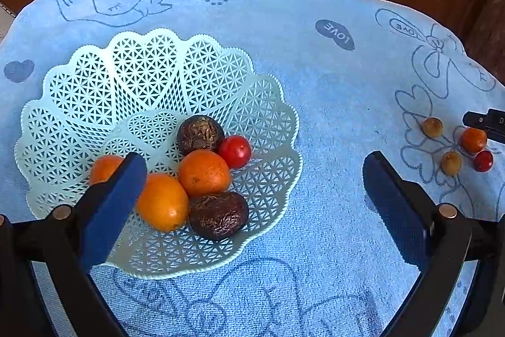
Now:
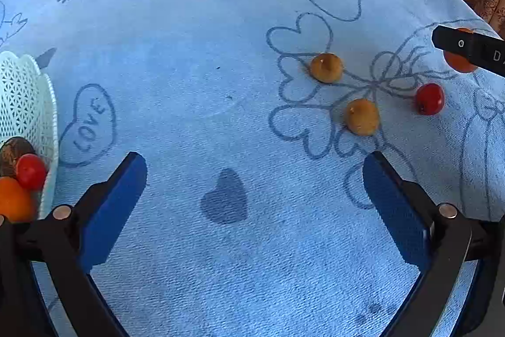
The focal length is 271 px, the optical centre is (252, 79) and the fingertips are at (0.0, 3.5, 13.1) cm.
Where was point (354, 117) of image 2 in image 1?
[448, 161]
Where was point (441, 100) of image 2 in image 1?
[490, 163]
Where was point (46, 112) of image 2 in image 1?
[250, 104]
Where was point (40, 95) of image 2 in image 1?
[242, 88]
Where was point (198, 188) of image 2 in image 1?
[362, 187]
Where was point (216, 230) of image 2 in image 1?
[374, 216]
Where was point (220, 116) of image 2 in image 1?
[372, 143]
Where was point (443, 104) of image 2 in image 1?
[490, 167]
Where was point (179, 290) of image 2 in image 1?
[351, 256]
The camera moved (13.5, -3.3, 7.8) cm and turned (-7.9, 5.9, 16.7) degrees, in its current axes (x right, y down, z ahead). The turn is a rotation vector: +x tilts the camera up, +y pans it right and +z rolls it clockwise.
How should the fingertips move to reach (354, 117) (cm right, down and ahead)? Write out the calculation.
In image 1: (448, 161)
Lens distortion: too large to triangulate
Estimated depth ≈ 18.7 cm
Right of the camera ≈ 7.4 cm
Down from the camera ≈ 2.8 cm
From the fingertips = (right, down, depth) − fingertips = (7.4, 2.8, 18.7) − (0.0, 3.5, 13.1) = (7.4, -0.7, 5.6) cm
Would the fingertips close on that exact spot? no
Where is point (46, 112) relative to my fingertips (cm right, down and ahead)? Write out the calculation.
In image 1: (250, 104)
Lens distortion: too large to triangulate
Estimated depth ≈ 15.9 cm
Right of the camera ≈ -15.5 cm
Down from the camera ≈ 2.5 cm
From the fingertips = (right, down, depth) − fingertips = (-15.5, 2.5, 15.9) − (0.0, 3.5, 13.1) = (-15.5, -1.0, 2.8) cm
Would the fingertips close on that exact spot? no
